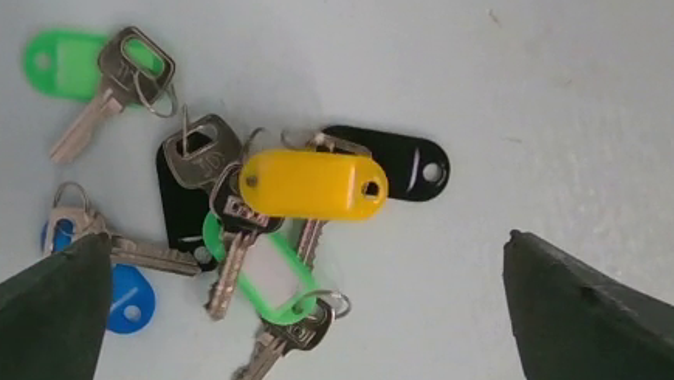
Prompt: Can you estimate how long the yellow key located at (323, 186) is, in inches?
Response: 1.9 in or so.

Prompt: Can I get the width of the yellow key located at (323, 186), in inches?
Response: The yellow key located at (323, 186): about 0.8 in.

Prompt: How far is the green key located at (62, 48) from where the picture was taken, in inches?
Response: Looks like 8.6 in.

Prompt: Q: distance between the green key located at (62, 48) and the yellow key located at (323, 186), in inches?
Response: About 3.8 in apart.

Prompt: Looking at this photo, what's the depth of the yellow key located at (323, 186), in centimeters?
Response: Somewhere near 21.3 cm.

